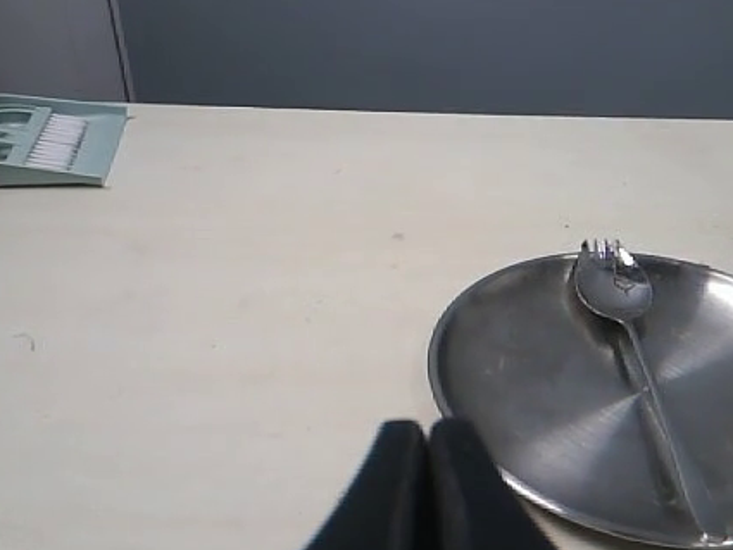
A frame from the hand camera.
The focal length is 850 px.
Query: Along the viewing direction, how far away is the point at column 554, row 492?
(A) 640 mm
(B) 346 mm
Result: B
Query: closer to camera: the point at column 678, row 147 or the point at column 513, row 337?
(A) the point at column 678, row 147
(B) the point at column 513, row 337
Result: B
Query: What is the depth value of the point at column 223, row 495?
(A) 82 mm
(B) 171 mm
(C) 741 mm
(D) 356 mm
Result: D
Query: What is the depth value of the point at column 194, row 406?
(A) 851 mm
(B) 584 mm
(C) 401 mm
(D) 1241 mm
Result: C
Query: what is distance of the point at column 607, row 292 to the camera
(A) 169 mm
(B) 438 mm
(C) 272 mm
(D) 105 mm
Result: B
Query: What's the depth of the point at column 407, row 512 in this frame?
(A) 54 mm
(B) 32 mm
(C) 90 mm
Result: C
